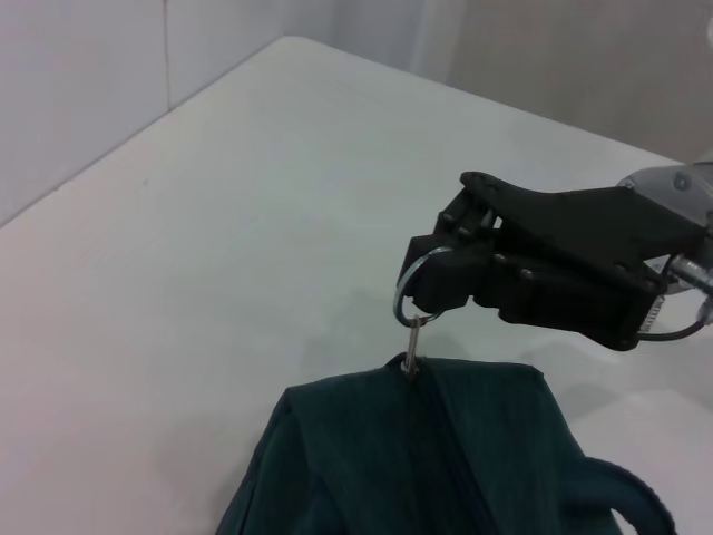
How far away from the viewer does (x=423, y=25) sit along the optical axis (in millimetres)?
1195

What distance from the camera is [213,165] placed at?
570 mm

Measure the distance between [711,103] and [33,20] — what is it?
1.018 metres

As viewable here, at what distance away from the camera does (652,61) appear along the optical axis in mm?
1099

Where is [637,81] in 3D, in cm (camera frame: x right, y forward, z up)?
(46.8, 111.5, 30.7)

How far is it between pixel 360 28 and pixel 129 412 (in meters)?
0.703

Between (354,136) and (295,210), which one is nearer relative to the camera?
(295,210)

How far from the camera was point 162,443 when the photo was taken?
38.5cm

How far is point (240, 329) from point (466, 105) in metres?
0.386

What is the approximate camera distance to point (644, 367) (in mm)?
485

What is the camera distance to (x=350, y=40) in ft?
3.039

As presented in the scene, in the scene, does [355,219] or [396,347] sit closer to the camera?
[396,347]

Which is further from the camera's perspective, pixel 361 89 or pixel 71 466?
pixel 361 89

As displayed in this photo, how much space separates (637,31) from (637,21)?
1.7cm

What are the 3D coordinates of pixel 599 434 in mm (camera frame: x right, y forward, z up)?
(160, 437, -104)

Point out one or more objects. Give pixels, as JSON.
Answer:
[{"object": "ring", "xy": [414, 292]}, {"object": "bag", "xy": [422, 457]}]

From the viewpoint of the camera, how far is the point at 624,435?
438mm

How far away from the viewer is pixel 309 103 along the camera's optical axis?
66.2cm
